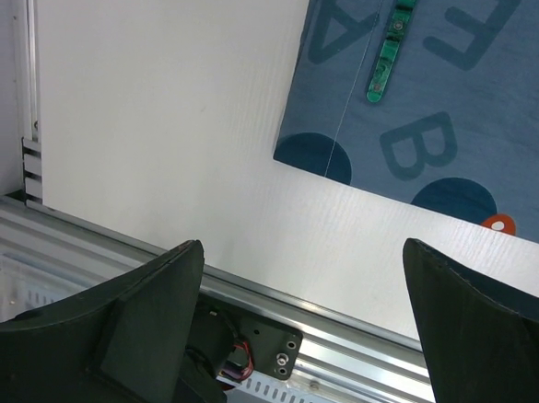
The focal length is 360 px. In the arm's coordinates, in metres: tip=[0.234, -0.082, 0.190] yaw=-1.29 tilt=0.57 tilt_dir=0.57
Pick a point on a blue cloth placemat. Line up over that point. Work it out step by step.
Blue cloth placemat: pixel (475, 134)
Where the gripper would land: (340, 160)
Offset right in the picture ≈ 0.105 m
Offset up in the picture ≈ 0.025 m
Picture right, in the arm's axes = (cos(yaw), sin(yaw)) = (cos(-1.29), sin(-1.29)) = (0.277, -0.961)
Picture up, in the arm's axes = (-sin(yaw), cos(yaw)) = (0.961, 0.277)
Move = offset right × picture right + offset up × picture up = 0.105 × (0.277, -0.961) + 0.025 × (0.961, 0.277) = (0.053, -0.094) m
Target = tip + move = (0.234, -0.082) + (0.053, -0.094) = (0.287, -0.176) m
Length of the move = √(0.053² + (-0.094)²) = 0.108 m
Lined up before the move (within 0.02 m)? 0.108 ≥ 0.02, so no
